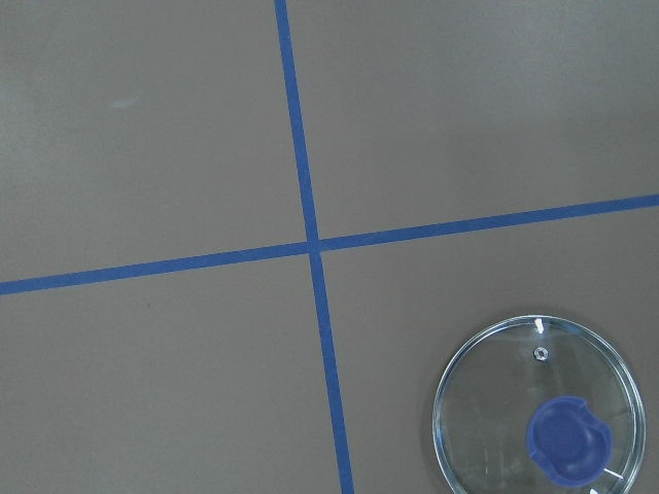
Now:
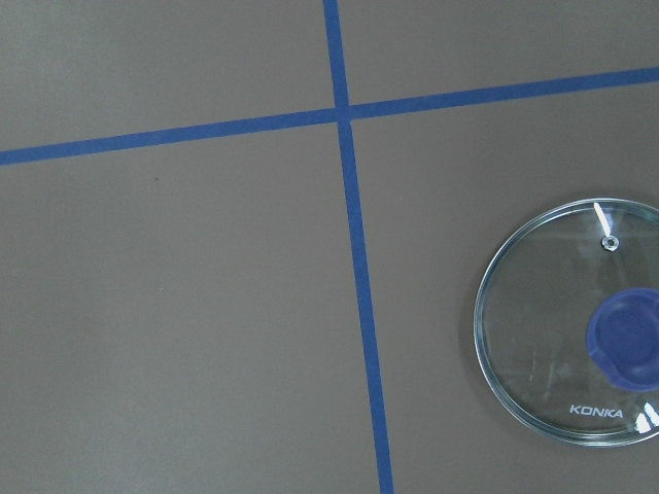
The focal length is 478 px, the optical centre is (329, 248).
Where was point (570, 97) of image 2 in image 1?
[500, 231]
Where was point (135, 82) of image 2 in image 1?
[132, 221]
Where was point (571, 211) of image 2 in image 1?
[508, 326]
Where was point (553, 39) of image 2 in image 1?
[483, 185]
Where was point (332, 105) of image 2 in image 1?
[304, 239]
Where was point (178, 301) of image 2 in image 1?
[166, 416]
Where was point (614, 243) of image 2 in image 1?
[544, 354]
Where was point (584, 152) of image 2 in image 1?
[514, 276]
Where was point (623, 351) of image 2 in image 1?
[558, 451]
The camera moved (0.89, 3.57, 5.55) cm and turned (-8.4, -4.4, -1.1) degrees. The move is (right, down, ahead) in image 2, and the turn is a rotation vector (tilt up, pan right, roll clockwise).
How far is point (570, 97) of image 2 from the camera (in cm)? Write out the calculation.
Same point in image 1: (500, 231)
Lens distortion: small
With the camera's turn undone = (500, 231) rotated by (8.4, 4.4, 1.1) degrees = (547, 162)
Parallax in y = 162 - 97 = 65 px
Pixels from centre = 162 - 248 = -86 px
Depth = (focal length * move down - pixels from centre * move ahead) / parallax = (478 * 3.57 - (-86) * 5.55) / 65 = (1706.46 - (-477.3)) / 65 = 2183.76 / 65 = 33.6 cm
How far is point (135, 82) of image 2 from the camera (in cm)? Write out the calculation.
Same point in image 1: (132, 221)
Lens distortion: small
With the camera's turn undone = (132, 221) rotated by (8.4, 4.4, 1.1) degrees = (172, 148)
Parallax in y = 148 - 82 = 66 px
Pixels from centre = 148 - 248 = -100 px
Depth = (focal length * move down - pixels from centre * move ahead) / parallax = (478 * 3.57 - (-100) * 5.55) / 66 = (1706.46 - (-555)) / 66 = 2261.46 / 66 = 34.3 cm
